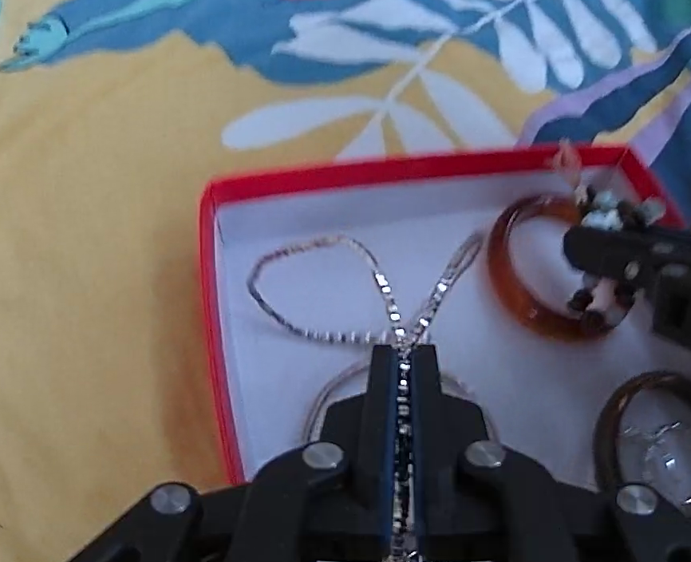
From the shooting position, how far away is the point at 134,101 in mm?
247

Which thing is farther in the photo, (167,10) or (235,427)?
(167,10)

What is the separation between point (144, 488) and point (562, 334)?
0.576ft

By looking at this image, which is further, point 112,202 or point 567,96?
point 567,96

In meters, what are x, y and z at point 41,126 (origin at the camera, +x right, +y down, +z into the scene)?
(-0.180, -0.083, 0.235)

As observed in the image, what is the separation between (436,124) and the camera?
0.25 metres

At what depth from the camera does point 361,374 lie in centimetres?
18.4

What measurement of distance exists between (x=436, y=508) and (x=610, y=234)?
0.411ft

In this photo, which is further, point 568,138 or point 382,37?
point 382,37

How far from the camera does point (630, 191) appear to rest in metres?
0.21

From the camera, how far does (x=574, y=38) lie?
31.6 centimetres

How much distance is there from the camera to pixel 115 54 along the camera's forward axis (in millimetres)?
269

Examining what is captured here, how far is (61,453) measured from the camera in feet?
0.51

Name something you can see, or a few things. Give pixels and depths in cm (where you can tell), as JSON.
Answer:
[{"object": "amber bangle", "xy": [503, 268]}, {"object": "dark bangle", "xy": [607, 424]}, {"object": "patterned yellow bedspread", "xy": [13, 252], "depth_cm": 19.6}, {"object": "red box", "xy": [210, 300], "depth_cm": 15.7}, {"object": "silver chain necklace", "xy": [284, 312]}]

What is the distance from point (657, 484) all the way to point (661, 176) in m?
0.18

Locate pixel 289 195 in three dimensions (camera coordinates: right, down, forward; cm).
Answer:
(-2.3, -3.4, 19.3)

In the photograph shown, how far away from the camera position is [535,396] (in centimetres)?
18.2

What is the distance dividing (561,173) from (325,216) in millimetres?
114
